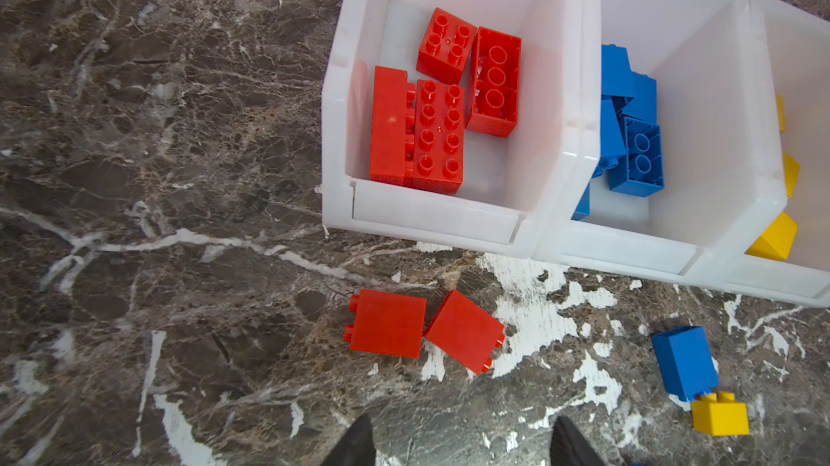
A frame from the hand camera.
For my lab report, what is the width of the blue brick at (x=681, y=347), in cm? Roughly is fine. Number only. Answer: 4
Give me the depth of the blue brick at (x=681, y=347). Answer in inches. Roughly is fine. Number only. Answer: 9
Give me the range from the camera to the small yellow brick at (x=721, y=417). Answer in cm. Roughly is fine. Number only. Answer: 23
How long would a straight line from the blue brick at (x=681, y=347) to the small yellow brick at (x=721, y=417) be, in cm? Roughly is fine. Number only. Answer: 5
